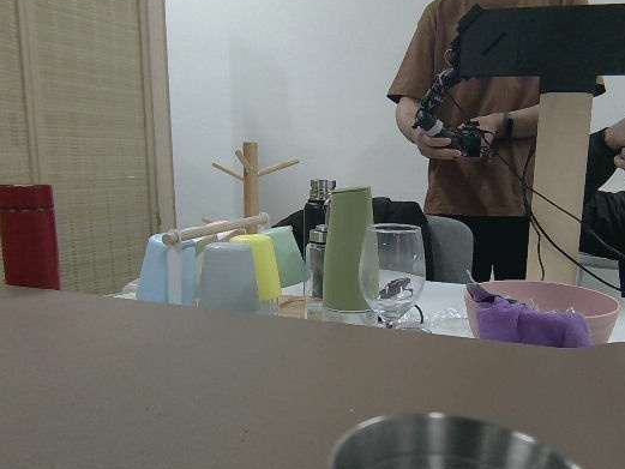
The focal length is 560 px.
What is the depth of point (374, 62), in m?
2.400
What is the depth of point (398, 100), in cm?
157.2
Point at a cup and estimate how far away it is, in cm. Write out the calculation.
Position in the image: (228, 274)
Opposite edges: (200, 274), (254, 278)
Apparent size = √((254 − 200)² + (278 − 274)²) = 54 px
Real size ≈ 6.3 cm
Depth = focal length × real size ÷ apparent size = 560 × 6.3 ÷ 54 = 65.3 cm
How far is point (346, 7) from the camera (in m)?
2.382
